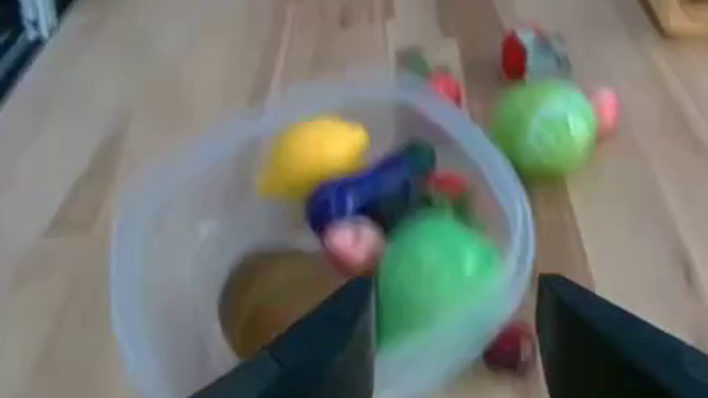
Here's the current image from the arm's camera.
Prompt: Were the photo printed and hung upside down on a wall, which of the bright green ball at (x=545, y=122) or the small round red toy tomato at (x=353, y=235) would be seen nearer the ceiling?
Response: the small round red toy tomato

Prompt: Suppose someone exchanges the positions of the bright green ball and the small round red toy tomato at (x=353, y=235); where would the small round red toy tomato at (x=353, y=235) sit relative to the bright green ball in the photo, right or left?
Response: right

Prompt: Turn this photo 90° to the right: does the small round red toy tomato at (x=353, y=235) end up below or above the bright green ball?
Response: above

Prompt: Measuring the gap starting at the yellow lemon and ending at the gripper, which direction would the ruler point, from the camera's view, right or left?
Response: right

